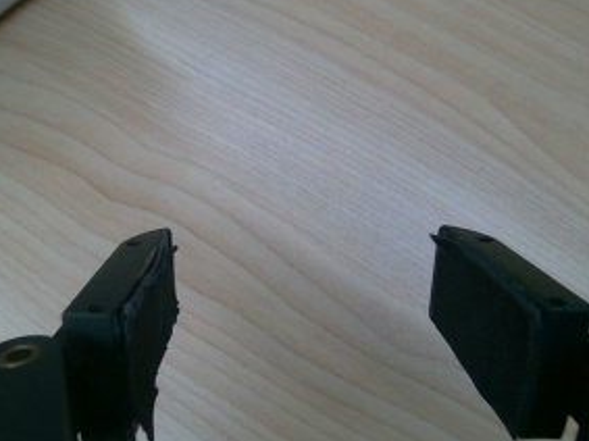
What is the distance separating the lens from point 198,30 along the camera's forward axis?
0.213 metres

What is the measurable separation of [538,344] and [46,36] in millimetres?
237

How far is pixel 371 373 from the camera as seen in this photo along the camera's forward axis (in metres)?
0.169

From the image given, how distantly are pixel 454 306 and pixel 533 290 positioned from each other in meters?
0.021

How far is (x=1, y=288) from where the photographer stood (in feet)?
0.579

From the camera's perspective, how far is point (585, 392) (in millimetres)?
70

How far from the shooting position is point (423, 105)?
20.2cm

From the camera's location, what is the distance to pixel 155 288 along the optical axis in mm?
80

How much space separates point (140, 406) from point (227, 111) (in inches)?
5.98

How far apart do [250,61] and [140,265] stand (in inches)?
5.93

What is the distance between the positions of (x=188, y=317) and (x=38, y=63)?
0.142 meters

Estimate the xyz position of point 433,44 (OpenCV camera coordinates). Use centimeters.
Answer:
(6.3, -8.0, 21.1)

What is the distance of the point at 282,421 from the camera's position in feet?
0.538

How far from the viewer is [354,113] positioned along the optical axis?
201 millimetres

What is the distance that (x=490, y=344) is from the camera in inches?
3.17

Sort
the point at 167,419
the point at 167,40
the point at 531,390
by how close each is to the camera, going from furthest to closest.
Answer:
the point at 167,40 → the point at 167,419 → the point at 531,390

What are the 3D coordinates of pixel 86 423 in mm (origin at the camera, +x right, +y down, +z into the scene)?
(-32, 31, 67)

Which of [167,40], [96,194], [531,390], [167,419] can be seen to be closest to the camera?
[531,390]

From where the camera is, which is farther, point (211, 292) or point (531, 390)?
point (211, 292)

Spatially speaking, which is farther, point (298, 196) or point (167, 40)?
point (167, 40)

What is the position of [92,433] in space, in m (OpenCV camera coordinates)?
(-0.031, 0.033, 0.067)

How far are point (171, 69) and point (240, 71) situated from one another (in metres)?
0.032

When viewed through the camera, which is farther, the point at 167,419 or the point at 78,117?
the point at 78,117
